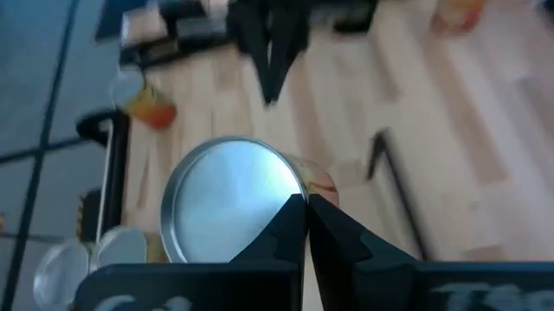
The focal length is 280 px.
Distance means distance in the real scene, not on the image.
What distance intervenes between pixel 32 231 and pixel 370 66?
197.6 cm

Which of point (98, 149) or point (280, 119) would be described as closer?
point (280, 119)

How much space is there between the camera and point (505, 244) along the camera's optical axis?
326mm

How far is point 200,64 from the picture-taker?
55.1cm

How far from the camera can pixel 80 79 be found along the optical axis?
1.924m

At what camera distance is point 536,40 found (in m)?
0.404

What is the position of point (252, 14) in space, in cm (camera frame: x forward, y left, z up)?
(22.5, 2.2, 11.7)

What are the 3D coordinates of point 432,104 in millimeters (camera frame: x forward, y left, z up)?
(408, -224, 79)

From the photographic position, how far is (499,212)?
0.340 meters

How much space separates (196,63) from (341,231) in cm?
55.4

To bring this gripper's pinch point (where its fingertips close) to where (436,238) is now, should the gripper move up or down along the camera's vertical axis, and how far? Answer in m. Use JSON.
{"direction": "down", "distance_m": 0.081}

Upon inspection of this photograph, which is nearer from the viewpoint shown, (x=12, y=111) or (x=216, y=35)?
(x=216, y=35)

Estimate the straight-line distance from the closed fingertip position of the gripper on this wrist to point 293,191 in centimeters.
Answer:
0.9

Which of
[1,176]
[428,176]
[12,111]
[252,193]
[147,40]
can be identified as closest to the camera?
[252,193]

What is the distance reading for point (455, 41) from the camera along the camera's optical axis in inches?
17.10

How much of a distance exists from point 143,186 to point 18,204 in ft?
5.852

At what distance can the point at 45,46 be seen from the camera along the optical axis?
216.1cm

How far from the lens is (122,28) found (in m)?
0.660

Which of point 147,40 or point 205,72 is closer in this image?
point 205,72

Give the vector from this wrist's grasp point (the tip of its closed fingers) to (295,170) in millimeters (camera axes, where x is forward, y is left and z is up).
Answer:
(4, 4, 14)

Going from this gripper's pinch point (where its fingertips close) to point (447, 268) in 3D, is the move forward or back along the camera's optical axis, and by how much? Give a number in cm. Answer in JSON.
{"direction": "back", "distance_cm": 7.5}

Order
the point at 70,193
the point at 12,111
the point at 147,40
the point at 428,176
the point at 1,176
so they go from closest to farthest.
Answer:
the point at 428,176, the point at 147,40, the point at 70,193, the point at 1,176, the point at 12,111

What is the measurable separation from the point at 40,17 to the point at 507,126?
322.3 cm

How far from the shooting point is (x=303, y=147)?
436mm

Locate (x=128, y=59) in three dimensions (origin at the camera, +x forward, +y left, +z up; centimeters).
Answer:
(58.3, 31.7, 20.8)

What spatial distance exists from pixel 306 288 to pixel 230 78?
380 millimetres

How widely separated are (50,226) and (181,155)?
5.169 feet
